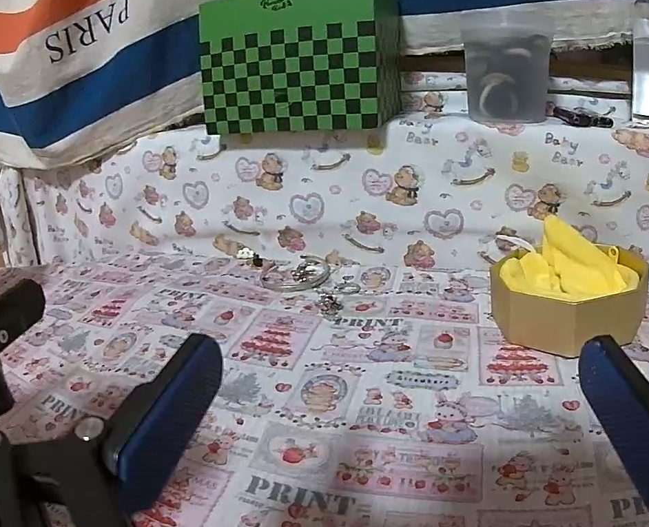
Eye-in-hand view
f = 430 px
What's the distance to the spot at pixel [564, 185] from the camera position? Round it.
Roughly 32 cm

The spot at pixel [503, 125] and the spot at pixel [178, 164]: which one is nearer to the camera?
The spot at pixel [503, 125]

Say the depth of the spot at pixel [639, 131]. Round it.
Roughly 29 cm

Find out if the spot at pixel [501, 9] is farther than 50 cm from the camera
No

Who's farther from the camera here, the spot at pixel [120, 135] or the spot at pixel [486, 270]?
The spot at pixel [120, 135]

